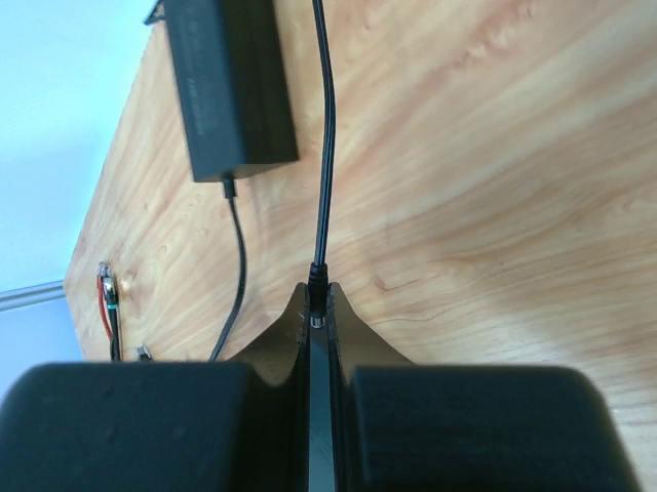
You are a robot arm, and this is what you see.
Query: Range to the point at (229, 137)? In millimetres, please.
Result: 194 millimetres.
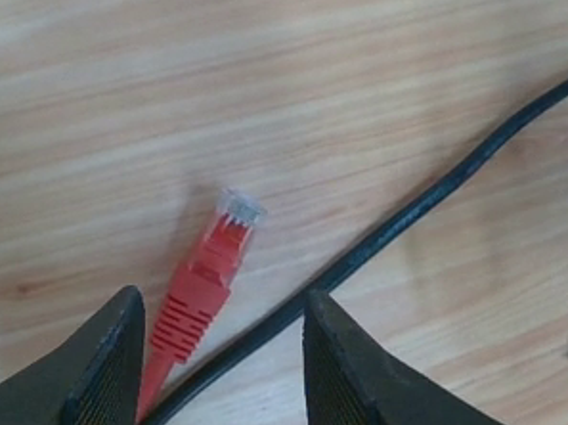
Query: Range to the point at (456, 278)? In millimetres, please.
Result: 218 millimetres.
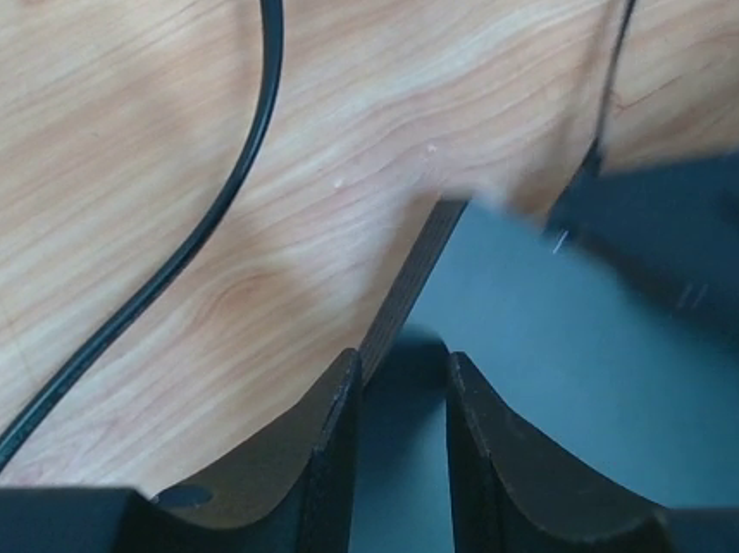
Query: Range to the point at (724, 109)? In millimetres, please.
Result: 185 millimetres.
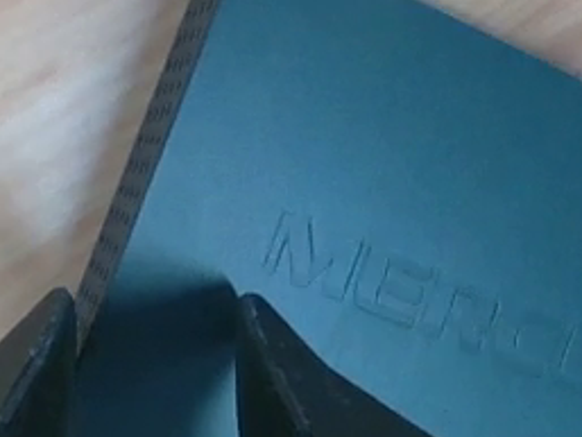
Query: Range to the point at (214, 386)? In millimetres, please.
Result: 151 millimetres.
